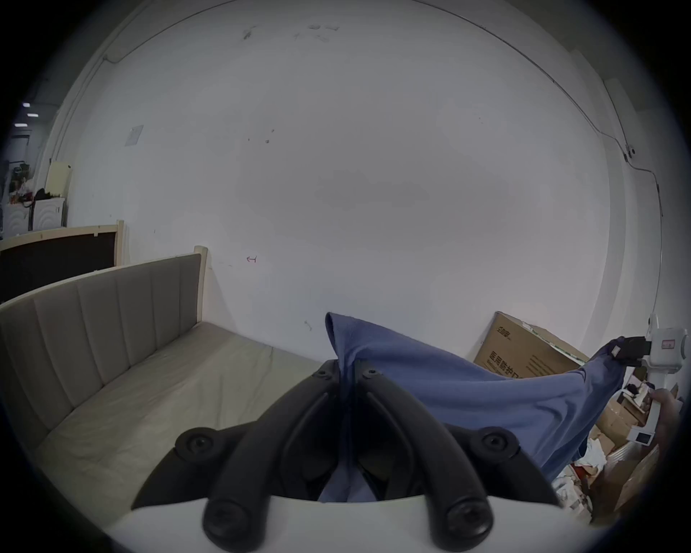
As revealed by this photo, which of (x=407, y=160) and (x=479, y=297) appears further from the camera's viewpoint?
(x=479, y=297)

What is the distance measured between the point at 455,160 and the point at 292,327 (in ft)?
3.620

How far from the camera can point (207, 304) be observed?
91.6cm

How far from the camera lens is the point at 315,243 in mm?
855

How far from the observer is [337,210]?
827mm

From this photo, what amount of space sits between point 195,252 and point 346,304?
769mm

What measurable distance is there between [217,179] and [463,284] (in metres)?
1.291

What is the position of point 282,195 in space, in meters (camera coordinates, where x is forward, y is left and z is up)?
(0.816, 0.275, 0.355)

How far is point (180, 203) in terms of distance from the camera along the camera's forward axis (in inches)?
32.28

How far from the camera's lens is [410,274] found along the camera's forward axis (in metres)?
0.873

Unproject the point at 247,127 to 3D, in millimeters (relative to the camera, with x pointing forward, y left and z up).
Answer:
(745, 476, 731)

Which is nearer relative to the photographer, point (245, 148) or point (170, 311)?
point (170, 311)

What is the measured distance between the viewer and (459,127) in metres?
0.722

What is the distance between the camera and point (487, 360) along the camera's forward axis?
0.849 m

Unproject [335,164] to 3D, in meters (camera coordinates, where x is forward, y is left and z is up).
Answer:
(0.788, 0.043, 0.482)

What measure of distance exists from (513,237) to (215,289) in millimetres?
1554

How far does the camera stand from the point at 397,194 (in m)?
0.808

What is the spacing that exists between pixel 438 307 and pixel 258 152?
1.110 meters

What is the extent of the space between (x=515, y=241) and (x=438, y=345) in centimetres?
68.8

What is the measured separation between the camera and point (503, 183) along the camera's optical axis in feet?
2.510
